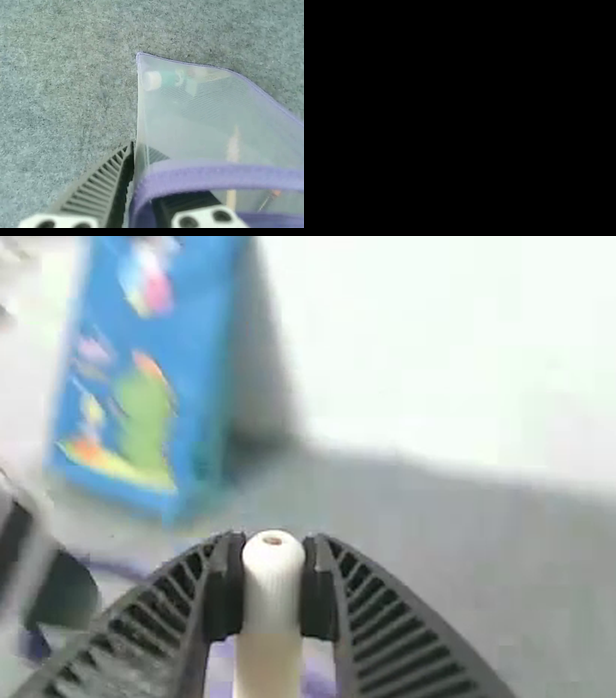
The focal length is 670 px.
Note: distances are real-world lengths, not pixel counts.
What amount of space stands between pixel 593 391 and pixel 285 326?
0.27 meters

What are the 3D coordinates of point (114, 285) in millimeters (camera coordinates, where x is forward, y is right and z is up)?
(633, -183, 171)

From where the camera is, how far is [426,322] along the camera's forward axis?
1.715 feet

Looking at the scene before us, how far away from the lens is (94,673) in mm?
90

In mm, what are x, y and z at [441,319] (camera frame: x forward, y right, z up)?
(514, 103, 114)

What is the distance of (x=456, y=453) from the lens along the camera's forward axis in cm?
56.6

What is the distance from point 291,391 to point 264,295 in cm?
9.4

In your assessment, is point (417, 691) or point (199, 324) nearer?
point (417, 691)

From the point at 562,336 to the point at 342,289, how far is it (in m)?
0.18

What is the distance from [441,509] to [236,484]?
0.629 feet

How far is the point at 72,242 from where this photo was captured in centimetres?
69.8

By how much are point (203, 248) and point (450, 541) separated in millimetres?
320

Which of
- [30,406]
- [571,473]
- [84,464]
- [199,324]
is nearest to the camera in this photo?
[571,473]

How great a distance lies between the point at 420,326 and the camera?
528mm

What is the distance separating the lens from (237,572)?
0.400ft

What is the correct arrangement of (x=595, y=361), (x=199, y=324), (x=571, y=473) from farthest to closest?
(x=199, y=324) → (x=571, y=473) → (x=595, y=361)

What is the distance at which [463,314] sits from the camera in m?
0.50

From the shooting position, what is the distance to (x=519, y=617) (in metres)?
0.42

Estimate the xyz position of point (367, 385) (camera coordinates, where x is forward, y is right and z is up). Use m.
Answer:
(0.585, 0.052, 0.071)

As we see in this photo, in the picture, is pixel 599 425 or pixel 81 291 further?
pixel 81 291

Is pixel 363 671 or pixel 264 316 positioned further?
pixel 264 316

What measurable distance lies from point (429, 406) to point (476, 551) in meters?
0.14

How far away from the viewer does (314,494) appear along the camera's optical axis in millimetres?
576
